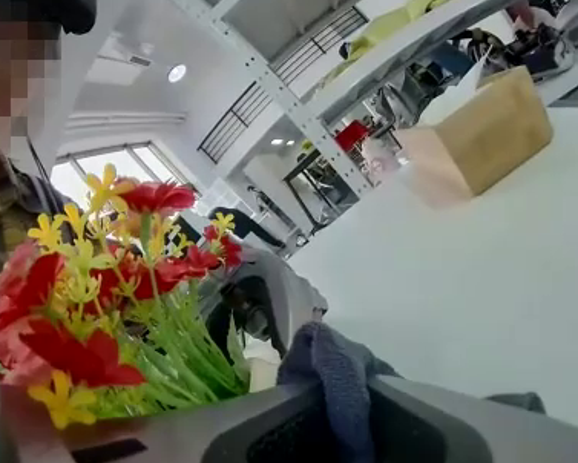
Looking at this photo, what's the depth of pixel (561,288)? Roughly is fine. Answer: About 7 cm.
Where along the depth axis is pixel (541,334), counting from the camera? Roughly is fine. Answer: About 6 cm.
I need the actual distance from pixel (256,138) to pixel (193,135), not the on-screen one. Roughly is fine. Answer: About 200 cm.
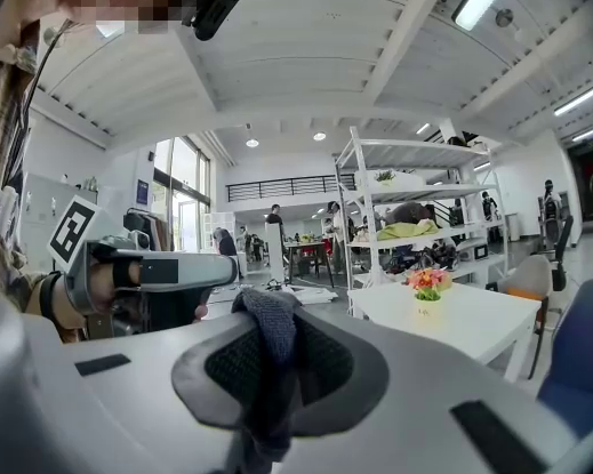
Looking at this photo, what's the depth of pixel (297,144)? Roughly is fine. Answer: About 709 cm.
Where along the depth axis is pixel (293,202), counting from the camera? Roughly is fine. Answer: About 705 cm.
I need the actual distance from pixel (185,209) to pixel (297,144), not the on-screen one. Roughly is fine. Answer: About 542 cm.
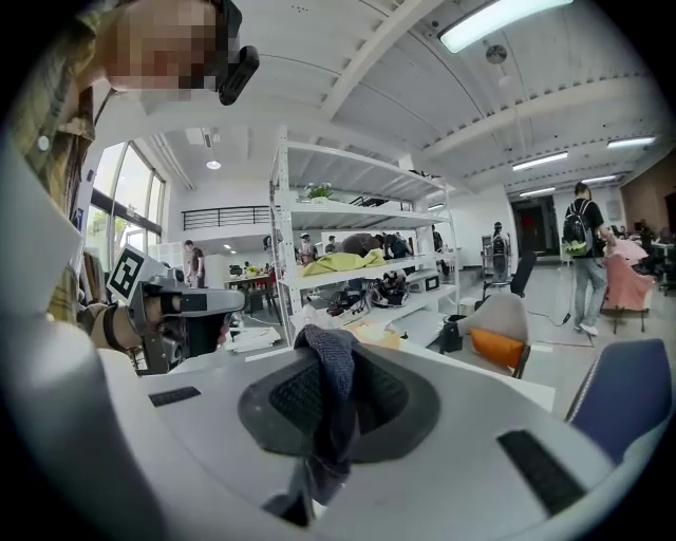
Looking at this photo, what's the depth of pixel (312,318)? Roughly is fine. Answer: About 101 cm.
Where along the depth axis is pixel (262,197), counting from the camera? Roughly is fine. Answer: About 611 cm.
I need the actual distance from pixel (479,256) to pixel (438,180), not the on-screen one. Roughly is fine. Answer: About 406 cm.
